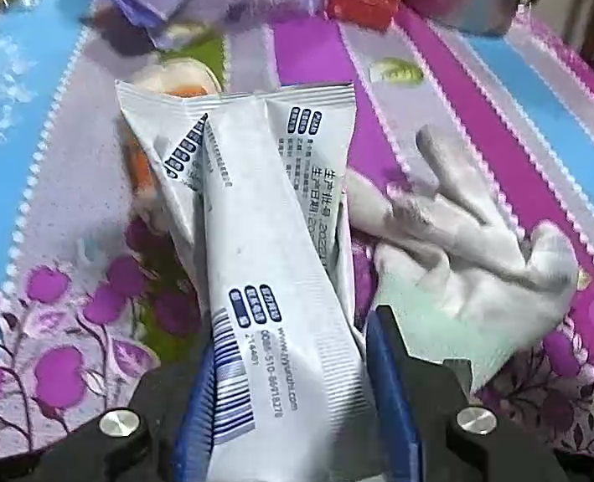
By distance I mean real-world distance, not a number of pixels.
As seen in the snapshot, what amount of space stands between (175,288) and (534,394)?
0.160m

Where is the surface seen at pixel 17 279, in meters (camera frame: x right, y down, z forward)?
(-0.115, 0.018, 0.189)

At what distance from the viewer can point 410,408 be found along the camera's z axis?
0.079 m

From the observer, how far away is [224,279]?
115 mm

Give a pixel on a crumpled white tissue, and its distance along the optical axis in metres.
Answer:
[463, 253], 0.217 metres

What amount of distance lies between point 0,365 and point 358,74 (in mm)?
290

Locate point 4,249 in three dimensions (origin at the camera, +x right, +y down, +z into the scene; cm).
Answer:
(-12.6, 0.6, 19.7)

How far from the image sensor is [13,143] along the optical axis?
0.239m

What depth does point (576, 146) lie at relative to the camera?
0.349 m

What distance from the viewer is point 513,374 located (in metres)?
0.206

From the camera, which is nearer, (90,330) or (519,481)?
(519,481)

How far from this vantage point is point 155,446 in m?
0.073

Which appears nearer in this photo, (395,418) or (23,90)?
(395,418)

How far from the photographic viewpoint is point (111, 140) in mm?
254

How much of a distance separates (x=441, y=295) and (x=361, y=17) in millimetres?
280

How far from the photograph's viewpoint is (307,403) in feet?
0.331

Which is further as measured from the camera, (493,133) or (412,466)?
(493,133)

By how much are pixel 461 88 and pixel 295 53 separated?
0.422ft
